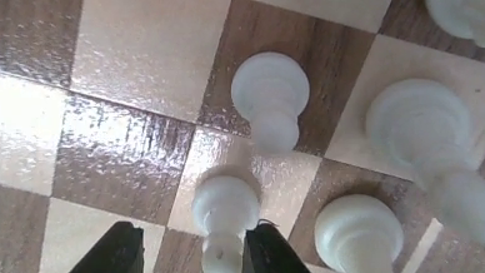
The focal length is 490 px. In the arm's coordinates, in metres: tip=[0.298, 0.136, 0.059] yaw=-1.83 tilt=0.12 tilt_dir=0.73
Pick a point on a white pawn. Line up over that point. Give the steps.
White pawn: pixel (225, 206)
Where the gripper would land: (205, 193)
Error right in the picture ≈ 0.005 m
Error up in the picture ≈ -0.003 m
Picture right, in the arm's axes = (cos(yaw), sin(yaw)) = (cos(-1.83), sin(-1.83)) = (-0.256, -0.967)
Picture up, in the arm's axes = (-sin(yaw), cos(yaw)) = (0.967, -0.256)
Move = error right * picture right + error up * picture up = 0.005 * (-0.256, -0.967) + (-0.003) * (0.967, -0.256) = (-0.004, -0.004) m
New position = tip + move = (0.298, 0.136) + (-0.004, -0.004) = (0.294, 0.132) m
Length of the move = sqrt((-0.004)^2 + (-0.004)^2) = 0.006 m
Lined up before moving (within 0.02 m)? 0.006 < 0.02, so yes
